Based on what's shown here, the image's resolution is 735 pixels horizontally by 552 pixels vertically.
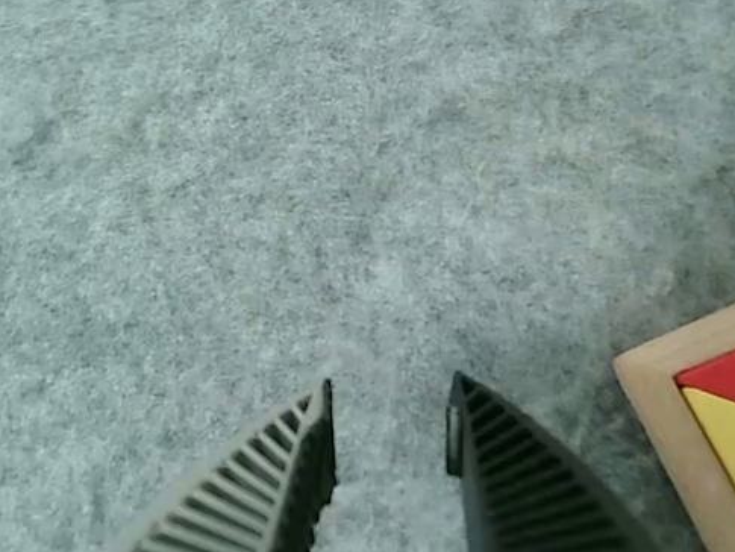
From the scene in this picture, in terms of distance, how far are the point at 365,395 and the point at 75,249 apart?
0.334 ft

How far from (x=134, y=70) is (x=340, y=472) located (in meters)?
0.142

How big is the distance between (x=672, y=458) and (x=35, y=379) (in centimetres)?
17.1

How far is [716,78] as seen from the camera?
0.551 feet

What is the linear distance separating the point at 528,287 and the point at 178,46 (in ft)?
0.441

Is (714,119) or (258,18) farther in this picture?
(258,18)

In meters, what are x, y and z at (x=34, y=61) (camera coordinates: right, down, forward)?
(-0.109, -0.070, 0.236)

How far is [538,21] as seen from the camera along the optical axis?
7.34 inches

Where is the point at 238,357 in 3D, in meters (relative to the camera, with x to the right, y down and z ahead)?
(-0.035, 0.022, 0.186)

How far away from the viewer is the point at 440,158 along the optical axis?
18.5 centimetres

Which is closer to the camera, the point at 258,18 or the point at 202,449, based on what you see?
the point at 202,449

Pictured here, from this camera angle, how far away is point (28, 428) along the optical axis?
0.198m

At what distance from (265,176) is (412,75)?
51mm

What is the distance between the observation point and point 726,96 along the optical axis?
0.166 metres

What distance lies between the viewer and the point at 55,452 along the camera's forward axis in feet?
0.634

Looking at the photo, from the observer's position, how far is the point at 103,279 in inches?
8.07

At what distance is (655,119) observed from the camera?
170mm

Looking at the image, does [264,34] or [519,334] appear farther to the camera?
[264,34]

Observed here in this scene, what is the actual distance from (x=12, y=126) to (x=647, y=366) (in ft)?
0.676

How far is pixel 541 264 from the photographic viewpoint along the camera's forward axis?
0.169m

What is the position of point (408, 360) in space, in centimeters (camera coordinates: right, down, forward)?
(1.0, 2.1, 17.2)
